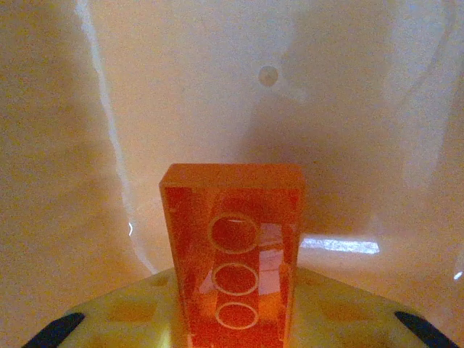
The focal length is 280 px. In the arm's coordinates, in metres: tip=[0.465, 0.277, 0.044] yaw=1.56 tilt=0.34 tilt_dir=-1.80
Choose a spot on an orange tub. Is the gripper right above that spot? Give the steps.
Orange tub: at (217, 87)
Going straight down, the gripper lands at: (237, 282)
Error right in the picture ~ -0.013 m
Error up in the picture ~ 0.059 m
Picture right, in the arm's axes = (cos(yaw), sin(yaw)) = (cos(1.56), sin(1.56)) = (0.011, 1.000)
Picture up, in the arm's axes = (-sin(yaw), cos(yaw)) = (-1.000, 0.011)
Move = error right * picture right + error up * picture up = -0.013 * (0.011, 1.000) + 0.059 * (-1.000, 0.011) = (-0.059, -0.012) m
New position = tip + move = (0.465, 0.277) + (-0.059, -0.012) = (0.406, 0.265) m
Length of the move = sqrt((-0.059)**2 + (-0.012)**2) = 0.060 m
Lined up (within 0.02 m)? 0.060 >= 0.02, so no
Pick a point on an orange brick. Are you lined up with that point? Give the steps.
Orange brick: at (232, 239)
Going straight down, the gripper lands at: (237, 282)
Error right in the picture ~ 0.003 m
Error up in the picture ~ 0.024 m
Picture right, in the arm's axes = (cos(yaw), sin(yaw)) = (cos(1.56), sin(1.56)) = (0.011, 1.000)
Picture up, in the arm's axes = (-sin(yaw), cos(yaw)) = (-1.000, 0.011)
Move = error right * picture right + error up * picture up = 0.003 * (0.011, 1.000) + 0.024 * (-1.000, 0.011) = (-0.024, 0.003) m
New position = tip + move = (0.465, 0.277) + (-0.024, 0.003) = (0.441, 0.280) m
Length of the move = sqrt((-0.024)**2 + 0.003**2) = 0.024 m
Lined up (within 0.02 m)? 0.024 >= 0.02, so no
